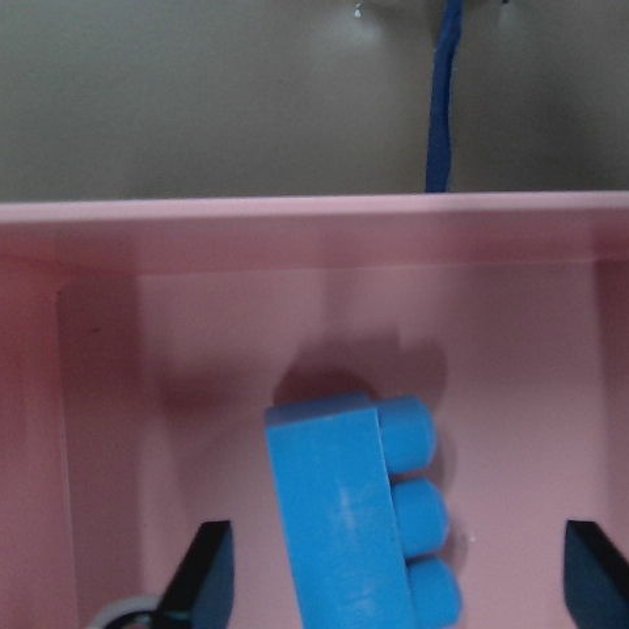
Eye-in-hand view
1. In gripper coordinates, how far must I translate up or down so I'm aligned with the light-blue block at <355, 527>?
Move 0.020 m down.
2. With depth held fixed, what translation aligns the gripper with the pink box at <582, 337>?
Shift it 0.082 m right and 0.038 m up.
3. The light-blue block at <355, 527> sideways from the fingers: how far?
0.013 m left, approximately.
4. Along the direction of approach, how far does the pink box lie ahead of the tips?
About 0.101 m along the axis.
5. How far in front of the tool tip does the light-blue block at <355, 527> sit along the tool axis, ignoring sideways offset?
Approximately 0.047 m.
